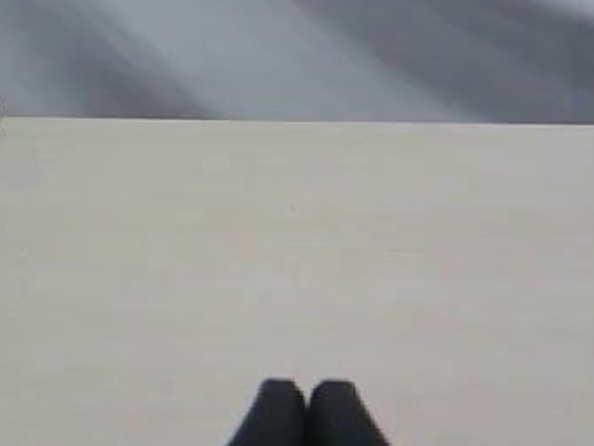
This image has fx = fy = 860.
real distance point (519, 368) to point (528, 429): 1.7 inches
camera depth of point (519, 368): 17.0 inches
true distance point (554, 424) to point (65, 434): 8.8 inches
